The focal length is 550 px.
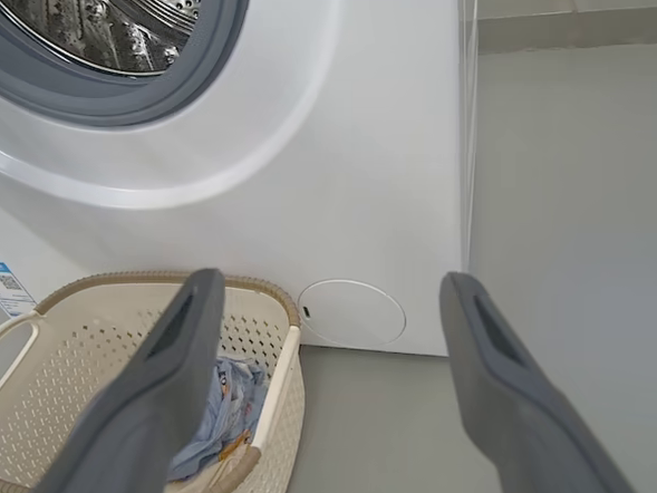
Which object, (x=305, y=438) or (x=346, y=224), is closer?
(x=346, y=224)

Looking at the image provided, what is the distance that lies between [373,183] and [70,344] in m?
0.35

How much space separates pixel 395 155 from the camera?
38.6cm

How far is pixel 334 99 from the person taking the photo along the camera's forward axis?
14.37 inches

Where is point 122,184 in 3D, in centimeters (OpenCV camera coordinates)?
(-18.7, -5.6, 49.2)

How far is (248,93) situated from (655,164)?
58.0 cm

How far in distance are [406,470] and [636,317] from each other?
27.3 cm

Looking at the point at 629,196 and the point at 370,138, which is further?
the point at 629,196

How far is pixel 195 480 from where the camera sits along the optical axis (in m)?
0.44

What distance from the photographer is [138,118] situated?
1.432 ft

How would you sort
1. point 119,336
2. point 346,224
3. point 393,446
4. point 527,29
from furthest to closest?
point 527,29, point 119,336, point 393,446, point 346,224

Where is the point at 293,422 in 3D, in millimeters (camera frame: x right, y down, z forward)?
(-28, 140, 458)

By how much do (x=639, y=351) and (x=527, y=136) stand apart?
38.7 centimetres

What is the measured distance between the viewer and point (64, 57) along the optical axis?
0.47 meters

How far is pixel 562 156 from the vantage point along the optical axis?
0.77 metres

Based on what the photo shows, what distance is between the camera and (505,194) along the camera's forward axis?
0.73m

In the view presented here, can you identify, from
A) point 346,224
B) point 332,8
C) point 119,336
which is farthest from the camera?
point 119,336

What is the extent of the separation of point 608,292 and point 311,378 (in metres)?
0.32

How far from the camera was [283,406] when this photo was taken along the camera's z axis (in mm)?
417

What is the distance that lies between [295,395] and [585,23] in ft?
2.79

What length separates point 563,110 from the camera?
85.1 cm

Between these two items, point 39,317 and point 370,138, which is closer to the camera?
point 370,138

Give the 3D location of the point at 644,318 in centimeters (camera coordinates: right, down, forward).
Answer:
(30.7, 6.9, 55.4)
